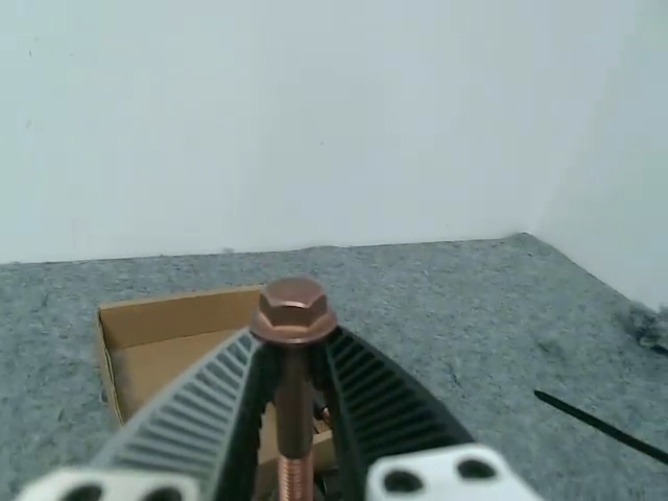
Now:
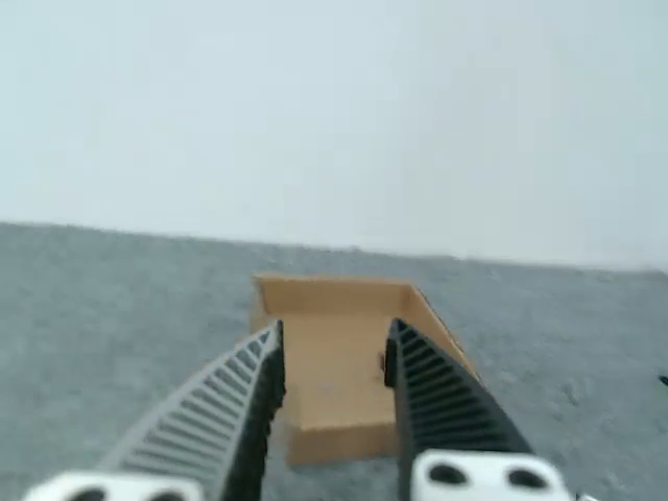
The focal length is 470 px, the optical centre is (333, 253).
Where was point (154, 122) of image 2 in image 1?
out of view
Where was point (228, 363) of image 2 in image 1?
on the gripper
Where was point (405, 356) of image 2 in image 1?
on the gripper
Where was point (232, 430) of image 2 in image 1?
on the gripper
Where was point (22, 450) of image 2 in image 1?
out of view
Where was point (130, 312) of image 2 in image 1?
out of view
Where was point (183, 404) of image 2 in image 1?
on the gripper
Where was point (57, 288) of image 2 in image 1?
out of view
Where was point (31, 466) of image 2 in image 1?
out of view
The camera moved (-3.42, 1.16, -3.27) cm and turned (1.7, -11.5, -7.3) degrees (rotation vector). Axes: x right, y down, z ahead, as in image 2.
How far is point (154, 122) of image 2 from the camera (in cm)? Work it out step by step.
Match in image 1: out of view, so can't triangulate
Estimated depth: about 43.8 cm
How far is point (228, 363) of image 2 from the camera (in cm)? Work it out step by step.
Match in image 1: it moves with the camera, so can't triangulate
Estimated depth: about 10.4 cm
